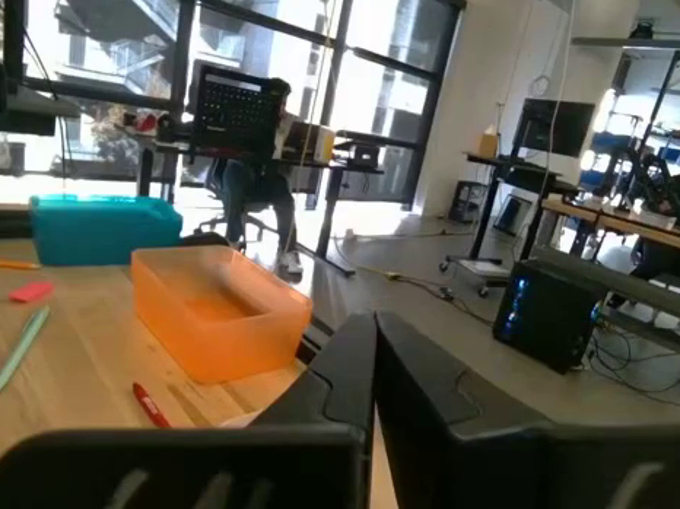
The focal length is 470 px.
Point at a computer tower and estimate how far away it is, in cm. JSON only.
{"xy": [549, 309], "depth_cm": 262.4}
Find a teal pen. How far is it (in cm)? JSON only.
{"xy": [34, 325], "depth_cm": 45.1}
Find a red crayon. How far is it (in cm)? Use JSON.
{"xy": [143, 398], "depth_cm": 38.3}
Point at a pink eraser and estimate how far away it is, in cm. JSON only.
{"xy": [34, 290], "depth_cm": 52.0}
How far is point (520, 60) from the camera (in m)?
4.97
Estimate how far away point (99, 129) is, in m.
3.42
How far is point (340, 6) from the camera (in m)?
4.17
